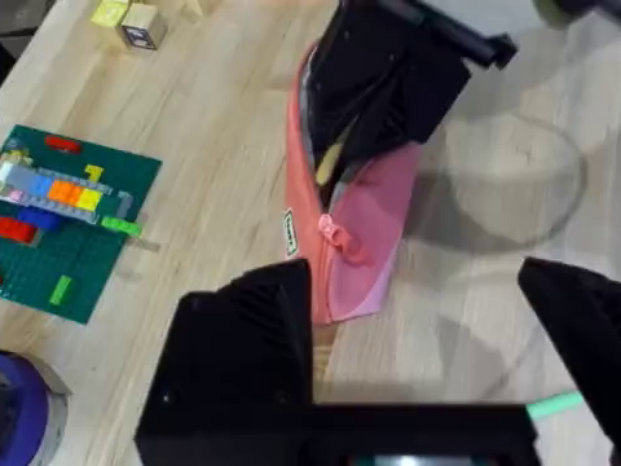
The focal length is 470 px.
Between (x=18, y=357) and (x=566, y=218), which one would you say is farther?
(x=566, y=218)

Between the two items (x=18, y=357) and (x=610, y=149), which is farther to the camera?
(x=610, y=149)

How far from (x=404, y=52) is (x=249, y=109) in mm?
227

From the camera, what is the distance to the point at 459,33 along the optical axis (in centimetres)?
24.9

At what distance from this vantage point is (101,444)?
1.173 ft

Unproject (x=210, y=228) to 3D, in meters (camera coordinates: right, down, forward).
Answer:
(-0.089, -0.004, 0.418)

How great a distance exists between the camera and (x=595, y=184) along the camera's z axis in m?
0.410

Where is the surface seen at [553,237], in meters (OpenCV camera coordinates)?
(0.203, 0.004, 0.395)

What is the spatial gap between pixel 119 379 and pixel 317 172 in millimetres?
229

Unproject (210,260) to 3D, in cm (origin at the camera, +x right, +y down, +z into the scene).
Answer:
(-8.7, 2.4, 40.6)

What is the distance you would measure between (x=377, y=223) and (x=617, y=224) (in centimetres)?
21.7

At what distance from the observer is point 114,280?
40.5 cm

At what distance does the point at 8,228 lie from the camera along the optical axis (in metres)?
0.403

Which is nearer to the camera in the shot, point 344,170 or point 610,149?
point 344,170

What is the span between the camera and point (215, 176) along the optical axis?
0.437 meters

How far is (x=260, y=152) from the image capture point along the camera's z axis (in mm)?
443

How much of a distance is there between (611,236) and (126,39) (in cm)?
49.7

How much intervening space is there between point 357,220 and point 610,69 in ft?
1.049

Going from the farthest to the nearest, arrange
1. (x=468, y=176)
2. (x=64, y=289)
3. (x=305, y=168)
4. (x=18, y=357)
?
(x=468, y=176) > (x=64, y=289) > (x=18, y=357) > (x=305, y=168)

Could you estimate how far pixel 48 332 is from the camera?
15.44 inches

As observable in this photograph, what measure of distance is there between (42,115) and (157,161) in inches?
5.45

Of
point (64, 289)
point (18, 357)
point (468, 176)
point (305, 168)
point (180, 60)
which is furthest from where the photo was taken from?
point (180, 60)

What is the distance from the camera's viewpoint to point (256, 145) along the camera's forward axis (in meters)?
0.446
